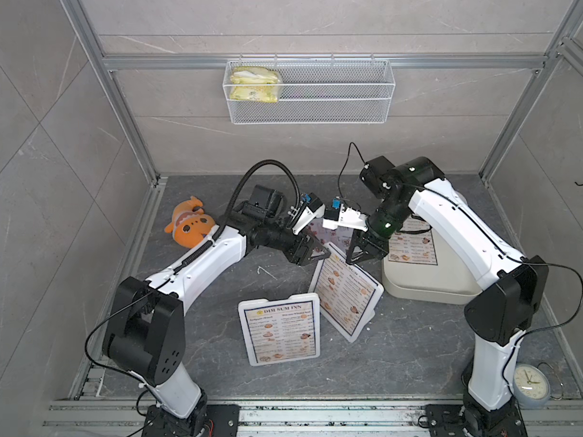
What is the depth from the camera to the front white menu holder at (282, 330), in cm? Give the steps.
Edge pixels: (242, 334), (321, 325)
Actual span ~ 17.3 cm
Span in the image = sqrt((321 - 242)**2 + (334 - 325)**2) = 80 px
Focal length ~ 350 px
Depth = focal length * actual span / span in the image = 350 * 17.3 / 80 = 75.7 cm
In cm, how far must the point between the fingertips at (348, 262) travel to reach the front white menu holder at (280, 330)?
21.1
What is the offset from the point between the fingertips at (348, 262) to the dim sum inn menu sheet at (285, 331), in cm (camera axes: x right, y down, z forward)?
-13.6, 15.3, 0.3
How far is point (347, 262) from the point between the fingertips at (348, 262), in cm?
1.0
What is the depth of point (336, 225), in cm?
71.1
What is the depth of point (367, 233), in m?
0.692
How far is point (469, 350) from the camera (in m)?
0.854
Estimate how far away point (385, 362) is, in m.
0.841
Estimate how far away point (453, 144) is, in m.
1.182
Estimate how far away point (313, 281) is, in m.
0.887
